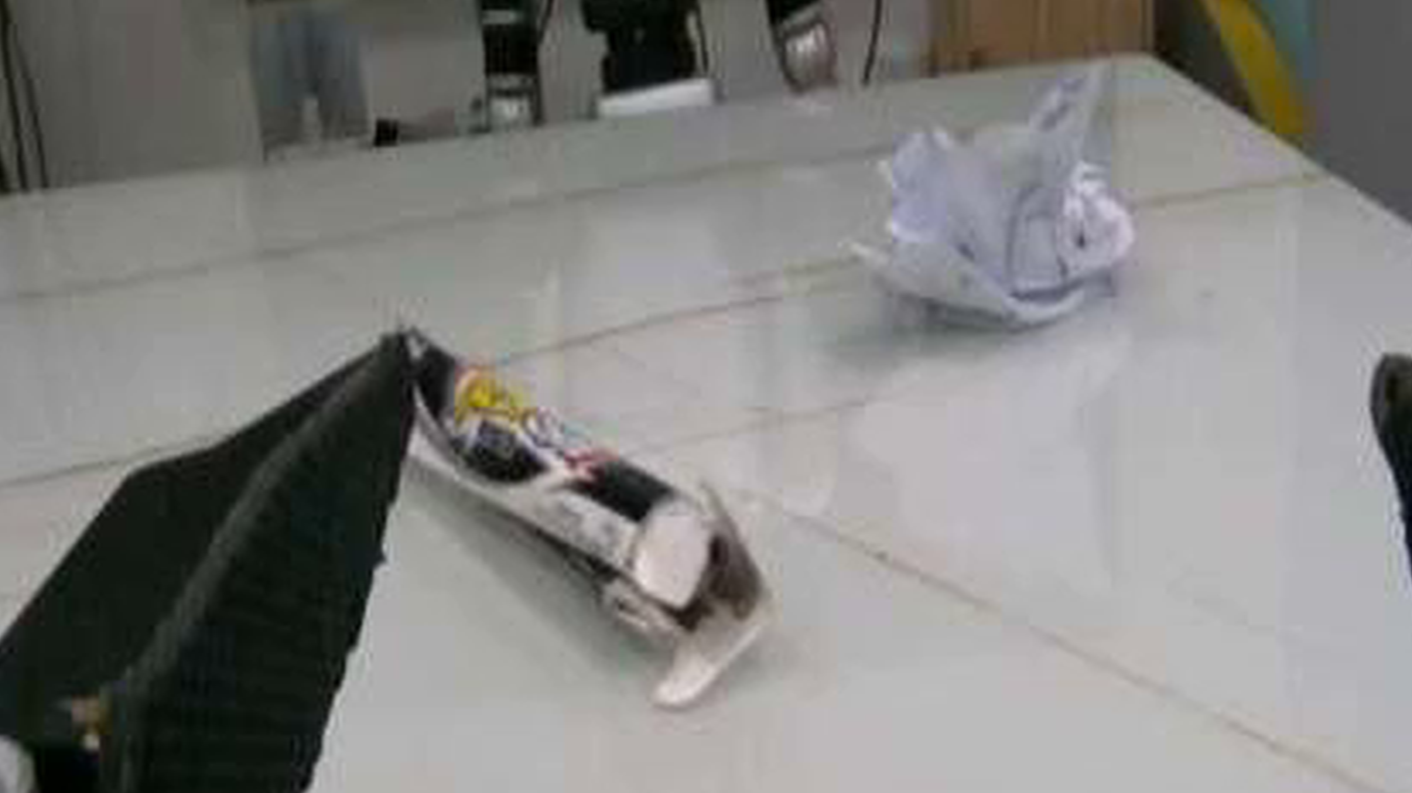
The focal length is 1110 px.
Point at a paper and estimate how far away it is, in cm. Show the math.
Location: (1006, 230)
Endpoints: (873, 270), (1102, 182)
Size in the image = sqrt((1102 - 873)**2 + (270 - 182)**2) = 245 px
Real size ~ 10.6 cm
Depth = focal length * real size / size in the image = 1110 * 10.6 / 245 = 48.0 cm
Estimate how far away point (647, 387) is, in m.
0.455
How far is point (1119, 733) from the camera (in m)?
0.257
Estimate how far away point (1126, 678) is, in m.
0.272
